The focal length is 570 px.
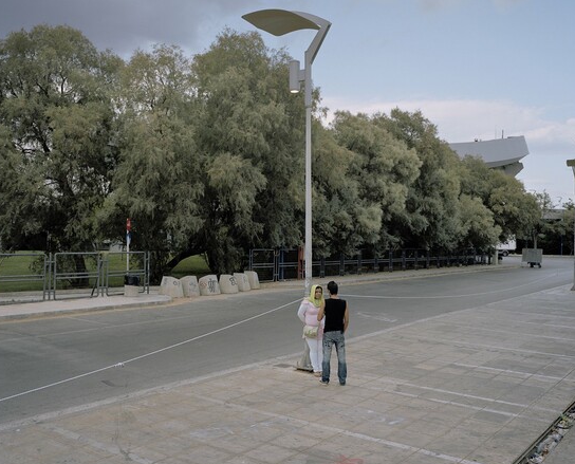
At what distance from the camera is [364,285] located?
29758mm

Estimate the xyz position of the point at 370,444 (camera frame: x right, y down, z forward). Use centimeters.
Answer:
(90, 231, 613)

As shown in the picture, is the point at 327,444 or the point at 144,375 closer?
the point at 327,444

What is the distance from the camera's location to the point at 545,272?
43.7 m

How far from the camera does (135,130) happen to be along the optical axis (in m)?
23.2

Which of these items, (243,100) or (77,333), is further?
(243,100)

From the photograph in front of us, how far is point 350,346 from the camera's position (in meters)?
12.1

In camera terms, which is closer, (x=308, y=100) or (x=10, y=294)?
(x=308, y=100)

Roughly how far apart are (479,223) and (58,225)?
3349 centimetres

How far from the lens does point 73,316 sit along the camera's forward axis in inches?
637

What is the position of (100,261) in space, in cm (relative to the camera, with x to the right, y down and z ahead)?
(-681, 108, 2066)

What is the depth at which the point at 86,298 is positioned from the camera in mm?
19732

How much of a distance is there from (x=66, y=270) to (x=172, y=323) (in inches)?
505

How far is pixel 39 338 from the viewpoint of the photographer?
41.2ft

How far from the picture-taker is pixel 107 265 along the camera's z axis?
68.1ft

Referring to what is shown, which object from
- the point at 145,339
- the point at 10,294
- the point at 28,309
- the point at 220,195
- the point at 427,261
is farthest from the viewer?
the point at 427,261

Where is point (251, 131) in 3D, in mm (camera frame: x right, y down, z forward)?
(-1556, -4286, 24224)

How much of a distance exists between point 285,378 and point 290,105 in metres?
19.5

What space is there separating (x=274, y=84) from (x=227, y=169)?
222 inches

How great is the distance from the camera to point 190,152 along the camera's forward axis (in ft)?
79.2

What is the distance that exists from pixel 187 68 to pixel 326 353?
20504 millimetres

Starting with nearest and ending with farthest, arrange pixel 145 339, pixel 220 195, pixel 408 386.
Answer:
pixel 408 386 → pixel 145 339 → pixel 220 195

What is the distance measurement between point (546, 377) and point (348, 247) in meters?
24.6
